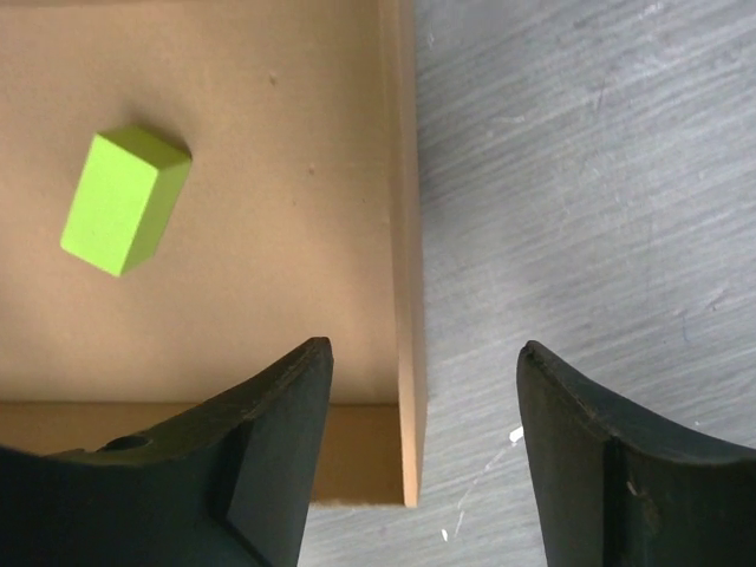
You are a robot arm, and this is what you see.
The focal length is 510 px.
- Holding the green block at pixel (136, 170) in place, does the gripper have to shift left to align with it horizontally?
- yes
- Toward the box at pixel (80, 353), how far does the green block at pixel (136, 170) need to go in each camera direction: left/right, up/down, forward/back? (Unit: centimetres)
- left by 6.4 centimetres, down by 7.4 centimetres and forward by 6.3 centimetres
